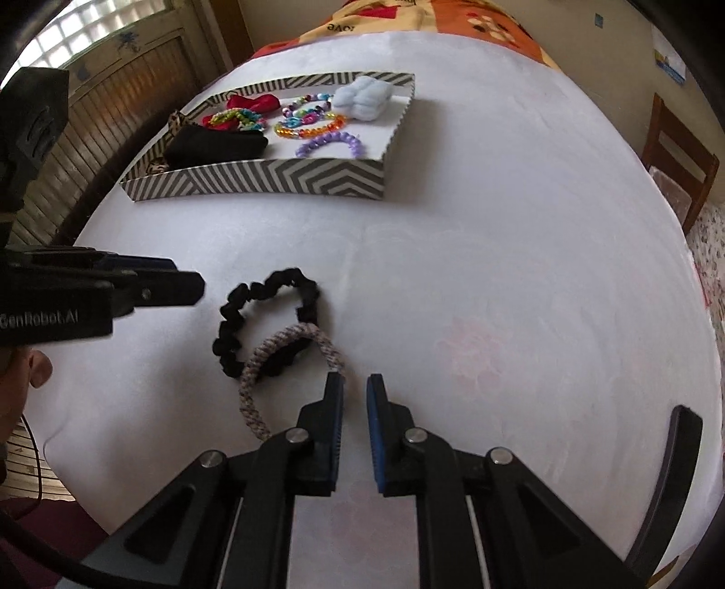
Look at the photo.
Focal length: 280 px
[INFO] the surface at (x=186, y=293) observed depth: 13 centimetres
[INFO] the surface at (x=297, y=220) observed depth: 19 centimetres
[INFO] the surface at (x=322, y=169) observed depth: 17 centimetres
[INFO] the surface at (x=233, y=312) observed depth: 16 centimetres
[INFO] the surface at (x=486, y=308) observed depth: 15 centimetres
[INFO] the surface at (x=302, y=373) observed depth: 14 centimetres
